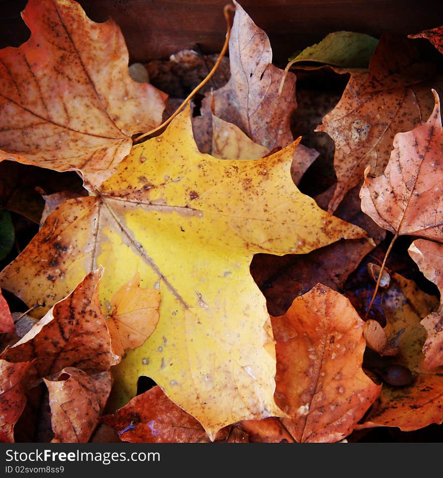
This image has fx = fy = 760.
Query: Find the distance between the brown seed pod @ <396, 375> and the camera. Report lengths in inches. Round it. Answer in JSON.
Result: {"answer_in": 11}
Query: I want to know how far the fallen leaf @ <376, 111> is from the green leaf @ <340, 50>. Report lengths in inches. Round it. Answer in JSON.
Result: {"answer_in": 1}
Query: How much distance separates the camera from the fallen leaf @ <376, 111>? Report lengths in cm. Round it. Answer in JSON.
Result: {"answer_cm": 30}
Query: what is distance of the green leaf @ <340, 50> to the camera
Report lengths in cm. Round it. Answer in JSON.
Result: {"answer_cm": 30}
